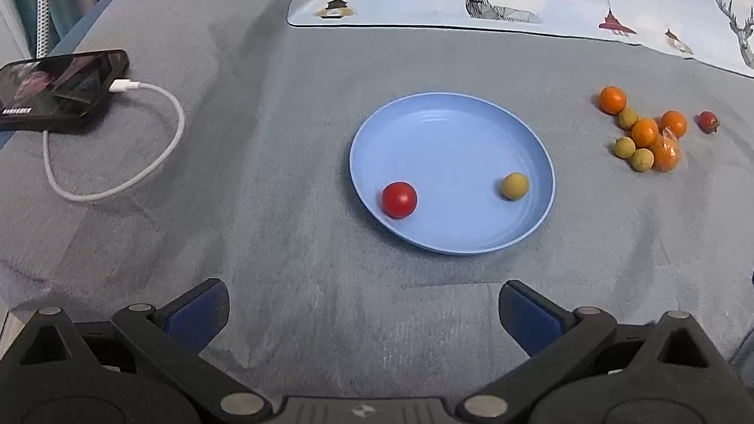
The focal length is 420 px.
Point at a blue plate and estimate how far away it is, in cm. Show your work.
Location: (451, 146)
Opposite edges: (350, 153), (553, 193)
Apparent span = √((553 - 350)² + (193 - 153)²) = 207 px
Physical span ≈ 19.8 cm
Depth = focal length · physical span / apparent span = 420 · 19.8 / 207 = 40.2 cm
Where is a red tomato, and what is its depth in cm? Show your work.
Location: (399, 196)
Opposite edges: (399, 181), (399, 218)
Apparent span = 218 - 181 = 37 px
Physical span ≈ 3.2 cm
Depth = focal length · physical span / apparent span = 420 · 3.2 / 37 = 36.3 cm
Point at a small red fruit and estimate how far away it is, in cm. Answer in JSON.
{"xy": [708, 121], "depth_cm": 43.4}
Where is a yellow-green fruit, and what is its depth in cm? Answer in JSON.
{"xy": [513, 186], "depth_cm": 37.2}
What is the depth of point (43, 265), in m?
0.178
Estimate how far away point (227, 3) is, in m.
0.390
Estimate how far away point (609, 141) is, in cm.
43.0
